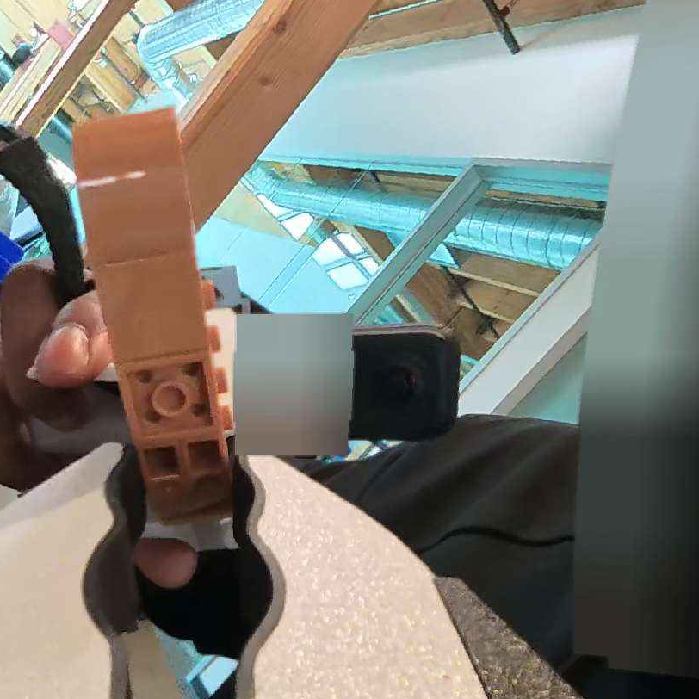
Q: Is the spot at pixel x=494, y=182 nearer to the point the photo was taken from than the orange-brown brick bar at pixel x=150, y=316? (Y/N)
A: N
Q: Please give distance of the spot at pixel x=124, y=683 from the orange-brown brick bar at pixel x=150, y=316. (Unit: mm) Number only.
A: 57
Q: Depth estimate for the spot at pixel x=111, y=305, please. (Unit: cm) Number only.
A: 10.4
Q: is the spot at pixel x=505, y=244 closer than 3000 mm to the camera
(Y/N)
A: N
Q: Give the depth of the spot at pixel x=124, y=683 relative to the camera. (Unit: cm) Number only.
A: 6.7
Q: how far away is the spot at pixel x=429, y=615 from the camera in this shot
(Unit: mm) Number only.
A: 86
